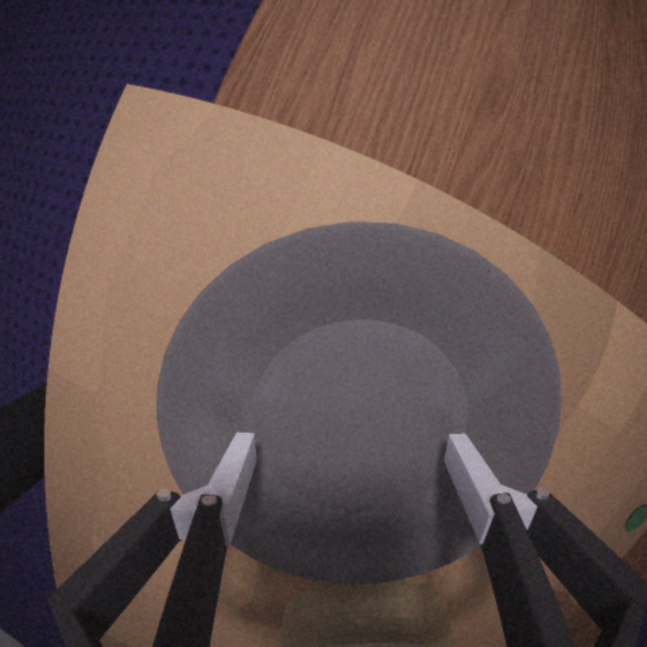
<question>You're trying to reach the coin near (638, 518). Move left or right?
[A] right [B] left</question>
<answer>[A]</answer>
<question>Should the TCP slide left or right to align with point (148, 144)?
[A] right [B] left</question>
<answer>[B]</answer>
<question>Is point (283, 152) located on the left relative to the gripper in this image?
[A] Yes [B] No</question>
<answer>[A]</answer>
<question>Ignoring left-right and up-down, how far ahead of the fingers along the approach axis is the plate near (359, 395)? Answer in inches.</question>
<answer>0.6 in.</answer>
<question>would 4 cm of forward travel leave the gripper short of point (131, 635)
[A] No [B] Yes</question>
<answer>[A]</answer>
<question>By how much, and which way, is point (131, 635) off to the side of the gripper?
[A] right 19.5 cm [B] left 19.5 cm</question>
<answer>[B]</answer>
